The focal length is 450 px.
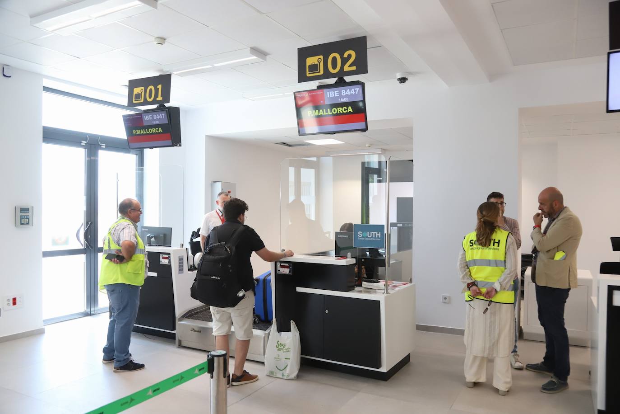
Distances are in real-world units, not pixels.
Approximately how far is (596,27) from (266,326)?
3.96 meters

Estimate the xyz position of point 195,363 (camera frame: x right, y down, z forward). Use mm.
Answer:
(-1088, 1476, 4285)

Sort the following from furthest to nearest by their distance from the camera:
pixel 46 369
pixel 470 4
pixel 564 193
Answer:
pixel 564 193 > pixel 46 369 > pixel 470 4

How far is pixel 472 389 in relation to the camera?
3.65 metres

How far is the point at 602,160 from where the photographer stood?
7.97 m

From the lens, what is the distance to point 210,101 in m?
6.86

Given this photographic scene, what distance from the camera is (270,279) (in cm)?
446

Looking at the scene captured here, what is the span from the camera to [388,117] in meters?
5.78

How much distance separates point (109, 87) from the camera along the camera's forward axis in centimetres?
598

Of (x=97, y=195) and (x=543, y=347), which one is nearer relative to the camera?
(x=543, y=347)

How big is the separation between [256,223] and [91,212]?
2.85 metres

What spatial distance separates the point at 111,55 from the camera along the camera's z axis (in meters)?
4.72

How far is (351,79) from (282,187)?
176cm

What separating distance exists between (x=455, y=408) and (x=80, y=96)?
5986mm

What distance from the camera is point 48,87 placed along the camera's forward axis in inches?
230

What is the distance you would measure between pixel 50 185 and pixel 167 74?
2.37 meters

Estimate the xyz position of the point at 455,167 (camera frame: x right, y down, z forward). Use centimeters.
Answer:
(173, -47, 539)

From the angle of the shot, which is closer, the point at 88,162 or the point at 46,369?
the point at 46,369

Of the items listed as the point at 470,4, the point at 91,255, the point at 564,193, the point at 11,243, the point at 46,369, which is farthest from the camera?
the point at 564,193

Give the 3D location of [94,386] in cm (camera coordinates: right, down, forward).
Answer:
(-177, 147, 372)

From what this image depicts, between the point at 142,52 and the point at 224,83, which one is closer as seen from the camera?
the point at 142,52

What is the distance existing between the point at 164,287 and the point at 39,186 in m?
2.03

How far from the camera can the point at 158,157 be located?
23.6 feet
